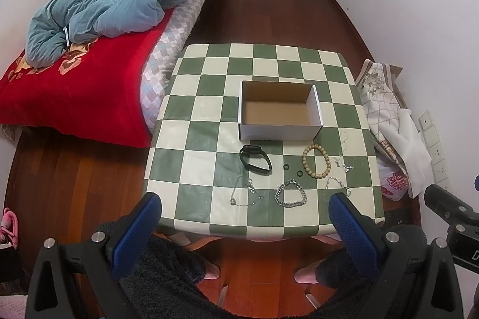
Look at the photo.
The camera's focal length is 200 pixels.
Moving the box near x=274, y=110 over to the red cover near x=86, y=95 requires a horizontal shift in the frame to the left.
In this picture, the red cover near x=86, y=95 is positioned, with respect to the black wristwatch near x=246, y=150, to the left.
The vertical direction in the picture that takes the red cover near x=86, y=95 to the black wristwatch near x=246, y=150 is down.
